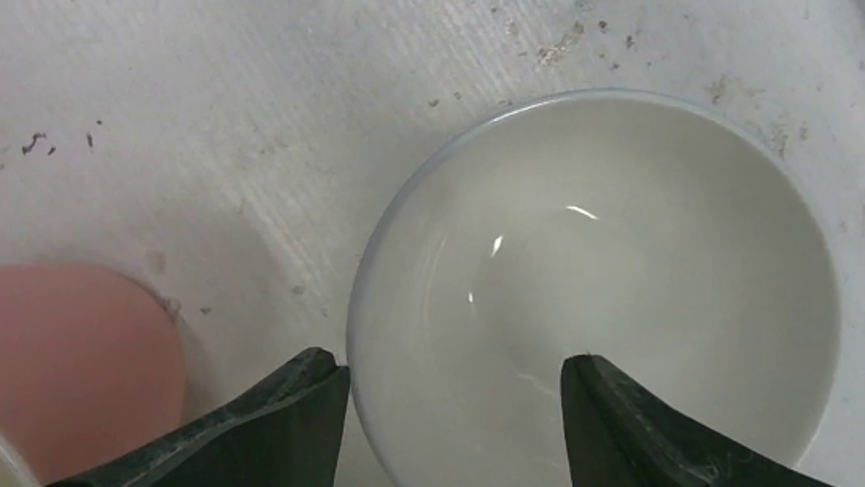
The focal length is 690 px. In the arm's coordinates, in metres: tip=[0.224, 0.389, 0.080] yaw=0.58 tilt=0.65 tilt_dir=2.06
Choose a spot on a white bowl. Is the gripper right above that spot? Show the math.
White bowl: pixel (601, 229)
Going straight down, the gripper lands at: (440, 302)
Error right in the picture ≈ 0.048 m
Error up in the picture ≈ 0.019 m
Picture right, in the arm's axes = (cos(yaw), sin(yaw)) = (cos(0.58), sin(0.58)) = (0.836, 0.548)
Picture up, in the arm's axes = (-sin(yaw), cos(yaw)) = (-0.548, 0.836)
Move = error right * picture right + error up * picture up = 0.048 * (0.836, 0.548) + 0.019 * (-0.548, 0.836) = (0.030, 0.042) m
Goal = tip + move = (0.224, 0.389) + (0.030, 0.042) = (0.254, 0.431) m
Length of the move = sqrt(0.030^2 + 0.042^2) = 0.052 m
Lined up (within 0.02 m)? 0.052 >= 0.02, so no
